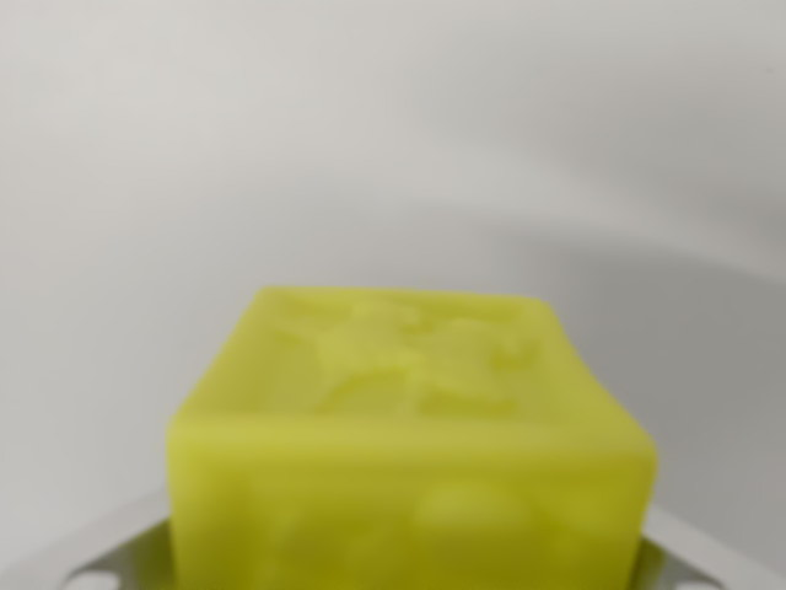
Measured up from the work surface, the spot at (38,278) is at 0 cm.
